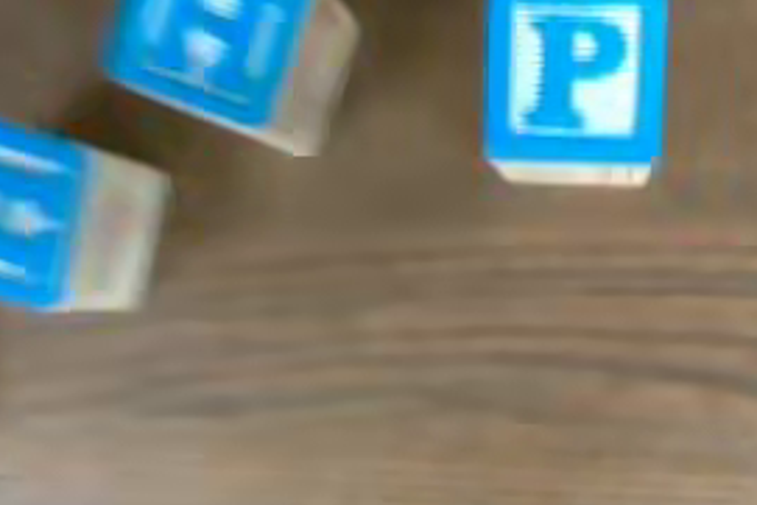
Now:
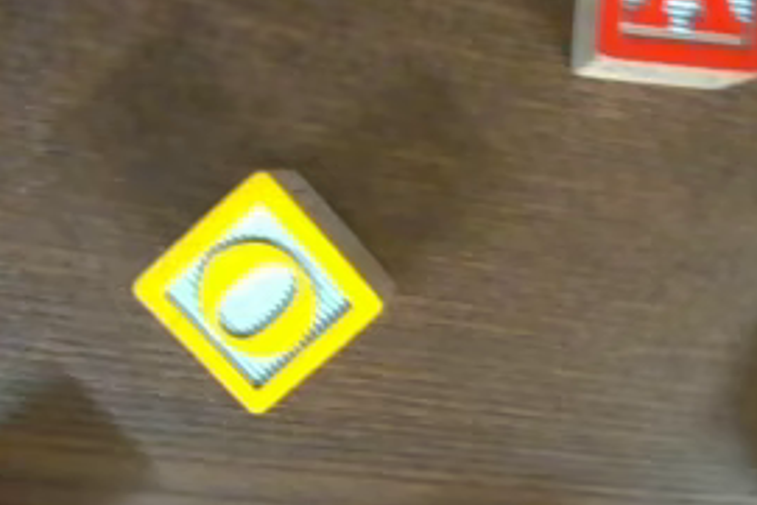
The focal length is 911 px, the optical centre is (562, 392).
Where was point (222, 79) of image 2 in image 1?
out of view
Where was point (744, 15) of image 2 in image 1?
out of view
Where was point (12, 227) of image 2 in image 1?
out of view
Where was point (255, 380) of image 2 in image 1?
out of view
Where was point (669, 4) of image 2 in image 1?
out of view
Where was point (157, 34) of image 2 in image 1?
out of view
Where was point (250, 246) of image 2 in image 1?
out of view
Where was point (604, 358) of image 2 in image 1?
out of view
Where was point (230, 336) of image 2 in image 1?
out of view
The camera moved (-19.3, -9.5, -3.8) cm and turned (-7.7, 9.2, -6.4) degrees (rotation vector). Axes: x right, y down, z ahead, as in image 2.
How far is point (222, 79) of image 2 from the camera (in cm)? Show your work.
In image 1: out of view, so can't triangulate
Depth ~ 17.1 cm
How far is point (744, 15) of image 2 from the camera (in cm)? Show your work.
In image 1: out of view, so can't triangulate
Depth ~ 14.9 cm
